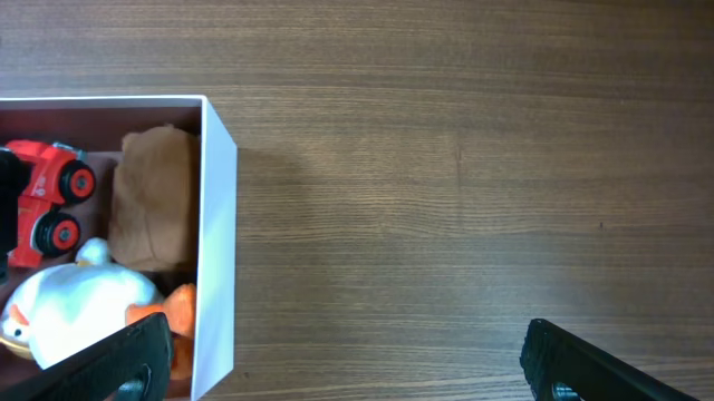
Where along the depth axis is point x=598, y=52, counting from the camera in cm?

About 38.7 cm

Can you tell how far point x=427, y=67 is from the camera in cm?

About 36.6 cm

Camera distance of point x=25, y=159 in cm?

About 24.5 cm

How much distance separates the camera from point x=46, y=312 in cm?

About 23.4 cm

